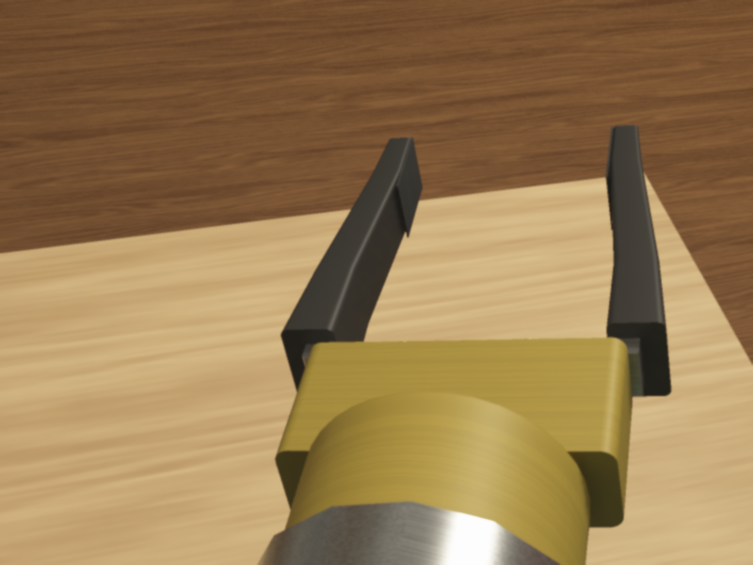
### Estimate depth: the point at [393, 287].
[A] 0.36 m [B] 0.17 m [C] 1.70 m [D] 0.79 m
[D]

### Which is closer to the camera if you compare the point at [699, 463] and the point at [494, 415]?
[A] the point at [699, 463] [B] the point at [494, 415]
[B]

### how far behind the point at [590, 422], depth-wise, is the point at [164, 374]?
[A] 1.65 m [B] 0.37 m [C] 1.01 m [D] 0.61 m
[B]

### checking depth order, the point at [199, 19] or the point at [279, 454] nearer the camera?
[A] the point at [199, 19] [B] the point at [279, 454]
[B]

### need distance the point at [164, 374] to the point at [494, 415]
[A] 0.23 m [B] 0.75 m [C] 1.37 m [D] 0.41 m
[D]

